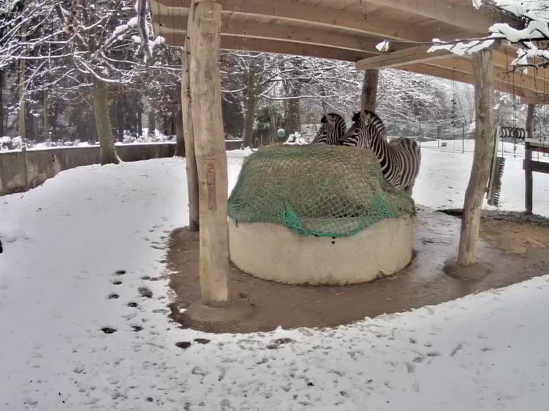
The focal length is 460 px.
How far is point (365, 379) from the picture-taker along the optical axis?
3281 mm

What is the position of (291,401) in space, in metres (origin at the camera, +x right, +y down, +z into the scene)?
(0.11, 1.30, 3.04)

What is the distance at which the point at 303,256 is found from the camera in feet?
17.5

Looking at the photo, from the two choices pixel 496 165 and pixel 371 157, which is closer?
pixel 371 157

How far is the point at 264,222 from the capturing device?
543cm

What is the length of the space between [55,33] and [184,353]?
12.3m

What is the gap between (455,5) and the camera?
18.6 ft

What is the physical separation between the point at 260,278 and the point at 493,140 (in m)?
3.39

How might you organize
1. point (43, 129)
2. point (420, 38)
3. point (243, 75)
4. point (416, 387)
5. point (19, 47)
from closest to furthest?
1. point (416, 387)
2. point (420, 38)
3. point (19, 47)
4. point (243, 75)
5. point (43, 129)

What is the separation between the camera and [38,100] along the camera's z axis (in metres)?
21.1

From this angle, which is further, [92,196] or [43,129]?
[43,129]

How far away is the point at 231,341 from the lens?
3928 millimetres

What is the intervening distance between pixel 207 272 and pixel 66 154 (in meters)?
11.5

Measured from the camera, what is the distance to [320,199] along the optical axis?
5.62 metres

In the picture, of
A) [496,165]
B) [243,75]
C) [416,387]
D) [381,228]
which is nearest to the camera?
[416,387]

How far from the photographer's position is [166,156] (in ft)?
56.6

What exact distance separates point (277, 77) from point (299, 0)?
39.1 ft

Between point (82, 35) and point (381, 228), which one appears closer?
point (381, 228)

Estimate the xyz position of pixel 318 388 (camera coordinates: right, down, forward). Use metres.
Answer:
(0.31, 1.28, 3.18)

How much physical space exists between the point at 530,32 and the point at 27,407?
536cm

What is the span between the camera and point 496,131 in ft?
21.3

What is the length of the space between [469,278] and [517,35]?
283cm

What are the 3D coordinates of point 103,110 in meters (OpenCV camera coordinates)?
(-5.46, -3.04, 14.72)
